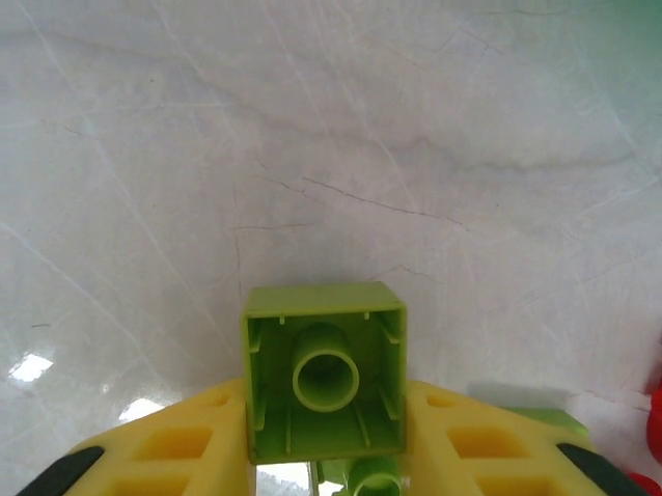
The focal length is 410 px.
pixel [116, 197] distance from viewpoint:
9.2 centimeters.
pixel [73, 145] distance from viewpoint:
9.0 centimeters.
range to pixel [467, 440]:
7.0 centimeters.
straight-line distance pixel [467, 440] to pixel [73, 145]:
10.1 centimeters.
